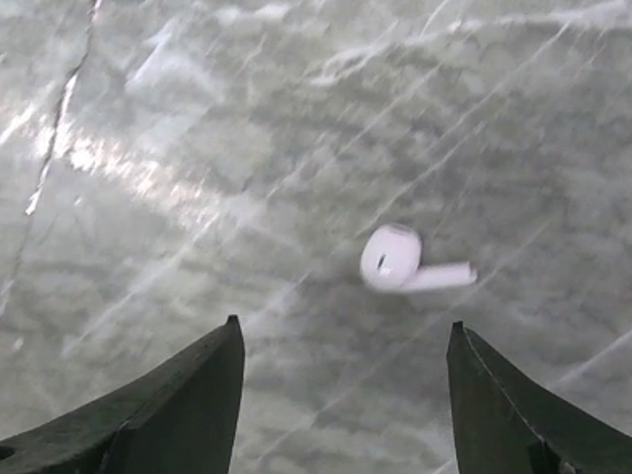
Please tell me the depth of the spot at (586, 332) as seen from the camera. Tell me briefly.
=> Around 17.7 cm.
What's the range from the camera to the spot at (110, 305)? Tell me briefly.
=> Estimated at 18.9 cm.
So how far away from us is the spot at (178, 112) in this picture? Tell me briefly.
=> It's 17.2 cm away.
How far is the spot at (395, 0) from me, looking through this camera? Tell me briefly.
=> Roughly 15.9 cm from the viewpoint.
Work out how far the spot at (553, 387) is from the camera's viewpoint. Tell me briefly.
=> 18.2 cm from the camera.
